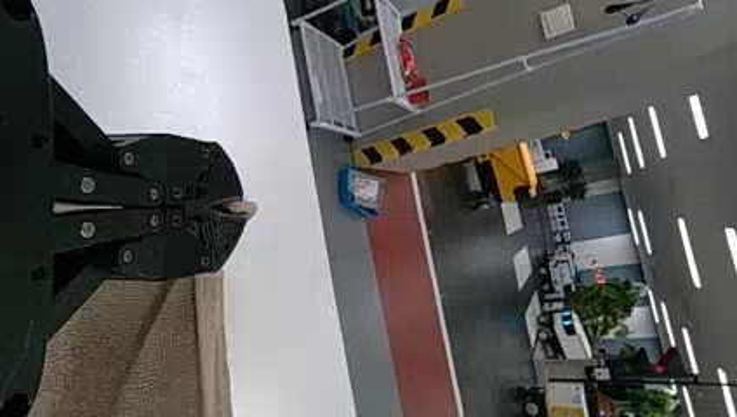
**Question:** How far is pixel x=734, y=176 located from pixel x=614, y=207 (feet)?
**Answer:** 29.0ft

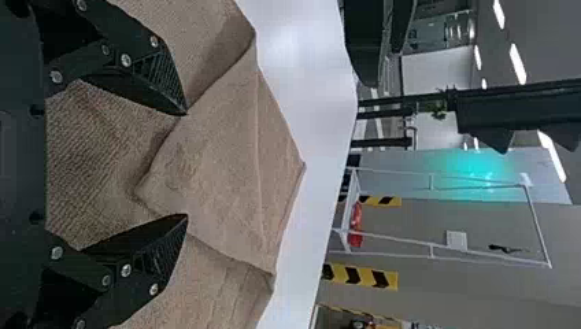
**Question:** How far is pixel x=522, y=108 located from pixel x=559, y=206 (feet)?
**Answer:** 2.6ft

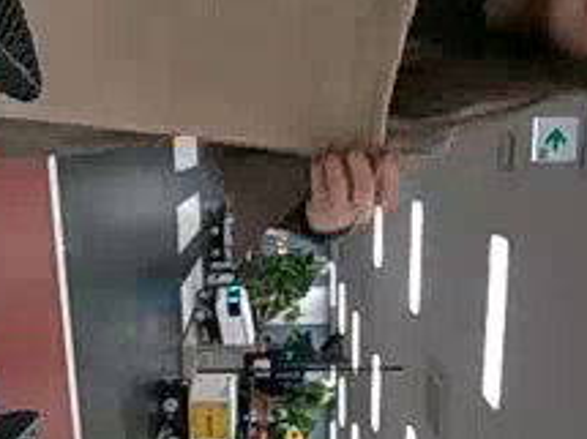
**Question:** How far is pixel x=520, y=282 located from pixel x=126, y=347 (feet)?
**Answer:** 9.4ft

